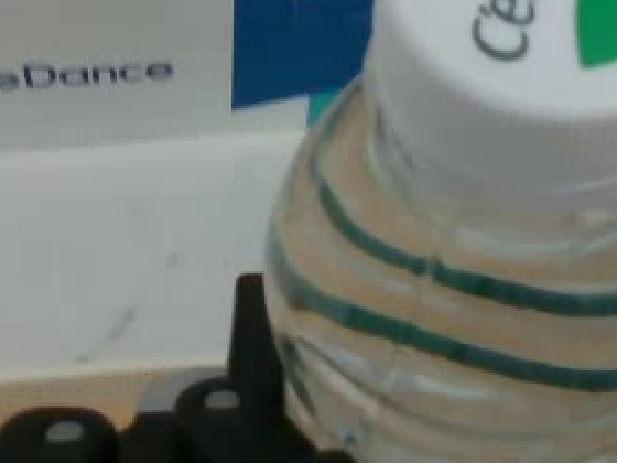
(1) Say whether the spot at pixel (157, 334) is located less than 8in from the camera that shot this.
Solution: no
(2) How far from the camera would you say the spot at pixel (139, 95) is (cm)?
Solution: 38.7cm
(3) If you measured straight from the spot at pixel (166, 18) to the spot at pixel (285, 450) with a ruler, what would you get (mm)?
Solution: 238mm
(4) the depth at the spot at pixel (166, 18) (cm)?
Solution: 35.6cm
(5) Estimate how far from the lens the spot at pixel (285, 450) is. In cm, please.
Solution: 13.4cm
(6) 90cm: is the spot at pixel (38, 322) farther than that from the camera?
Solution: no
